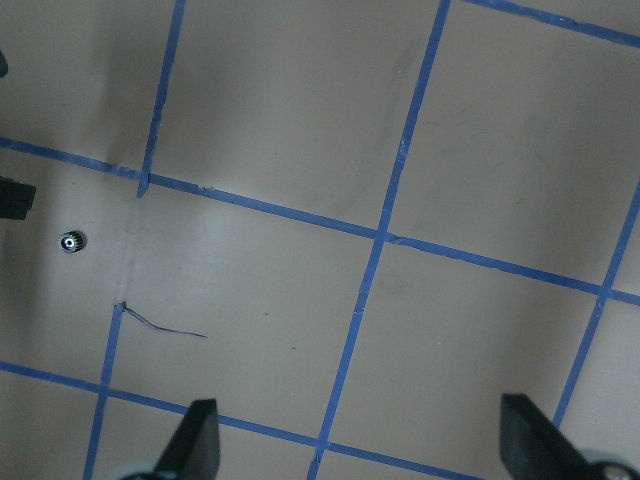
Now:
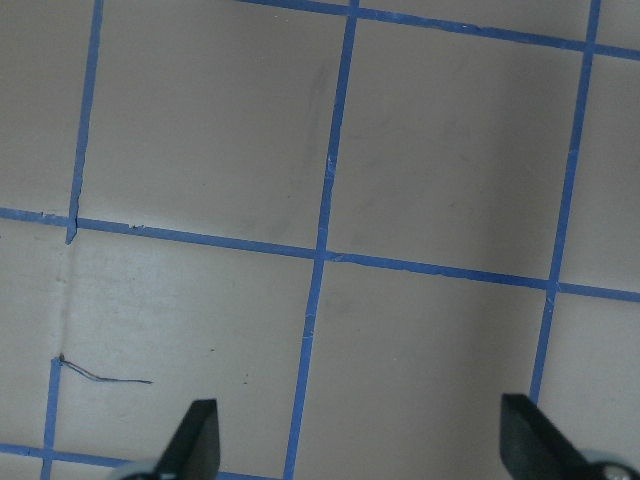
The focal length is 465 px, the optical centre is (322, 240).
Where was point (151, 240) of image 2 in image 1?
[219, 203]
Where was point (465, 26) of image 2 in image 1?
[561, 19]
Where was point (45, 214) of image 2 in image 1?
[119, 166]
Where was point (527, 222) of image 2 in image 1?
[590, 227]
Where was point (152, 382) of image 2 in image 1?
[206, 337]
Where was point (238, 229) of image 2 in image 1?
[304, 202]
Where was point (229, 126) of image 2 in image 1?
[307, 98]
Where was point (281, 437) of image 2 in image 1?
[322, 401]
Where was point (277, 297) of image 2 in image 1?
[334, 272]
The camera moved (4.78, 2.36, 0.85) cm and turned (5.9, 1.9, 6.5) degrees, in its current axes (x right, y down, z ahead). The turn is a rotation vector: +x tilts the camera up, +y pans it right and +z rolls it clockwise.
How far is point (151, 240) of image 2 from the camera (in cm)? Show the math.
Same point in image 1: (219, 203)
Lens distortion: small
With the camera's turn undone = (219, 203) rotated by (-5.9, -1.9, -6.5) degrees = (202, 264)
Disparity in x = 202 - 151 = 51 px
Pixels from centre = 202 - 322 = -120 px
Depth = (focal length * move right - pixels from centre * move ahead) / disparity = (465 * 4.78 - (-120) * 0.85) / 51 = (2222.7 - (-102)) / 51 = 2324.7 / 51 = 45.6 cm
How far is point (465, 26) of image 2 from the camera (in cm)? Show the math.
Same point in image 1: (561, 19)
Lens distortion: small
With the camera's turn undone = (561, 19) rotated by (-5.9, -1.9, -6.5) degrees = (510, 55)
Disparity in x = 510 - 465 = 45 px
Pixels from centre = 510 - 322 = 188 px
Depth = (focal length * move right - pixels from centre * move ahead) / disparity = (465 * 4.78 - 188 * 0.85) / 45 = (2222.7 - 159.8) / 45 = 2062.9 / 45 = 45.8 cm
